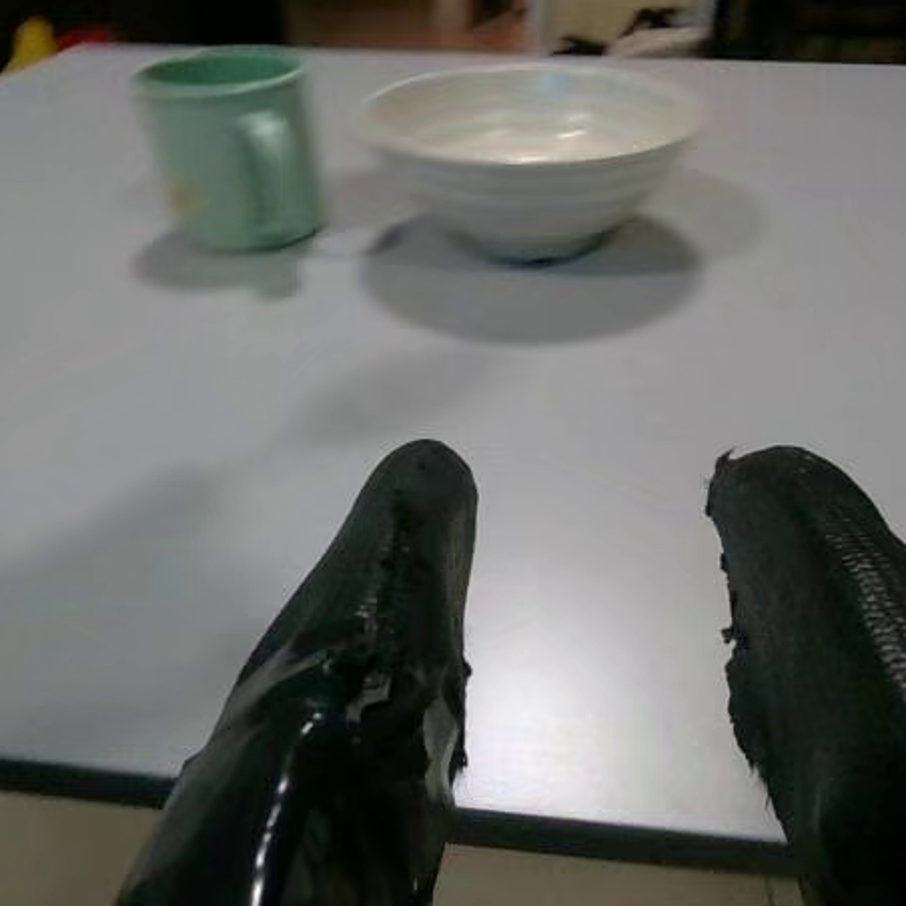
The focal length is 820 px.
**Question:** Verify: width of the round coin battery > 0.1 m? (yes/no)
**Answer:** I can't answer that: there isn't a round coin battery in the photo.

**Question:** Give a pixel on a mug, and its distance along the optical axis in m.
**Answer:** [235, 145], 0.367 m

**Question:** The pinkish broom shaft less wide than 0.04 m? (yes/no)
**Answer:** I don't see a pinkish broom shaft.

